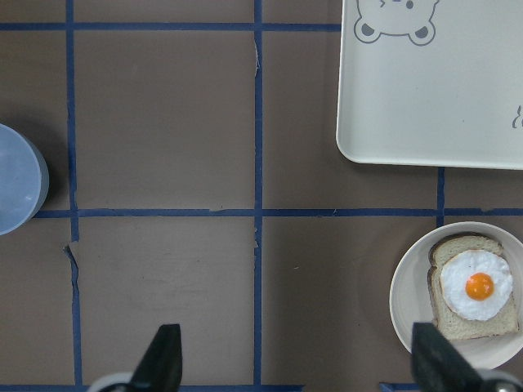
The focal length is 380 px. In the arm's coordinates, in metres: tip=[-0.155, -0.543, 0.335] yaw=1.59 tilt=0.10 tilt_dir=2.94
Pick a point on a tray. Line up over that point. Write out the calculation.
Tray: pixel (431, 93)
Going straight down, the gripper lands at: (270, 238)
Error right in the image ≈ 0.211 m
Error up in the image ≈ 0.184 m
Image right, in the arm's axes = (cos(yaw), sin(yaw)) = (cos(1.59), sin(1.59)) = (-0.019, 1.000)
Image up, in the arm's axes = (-sin(yaw), cos(yaw)) = (-1.000, -0.019)
Move = error right * image right + error up * image up = 0.211 * (-0.019, 1.000) + 0.184 * (-1.000, -0.019) = (-0.188, 0.208) m
New position = tip + move = (-0.155, -0.543) + (-0.188, 0.208) = (-0.343, -0.335) m
Length of the move = sqrt((-0.188)^2 + 0.208^2) = 0.280 m
Lined up to begin with (within 0.02 m)? 0.280 >= 0.02, so no
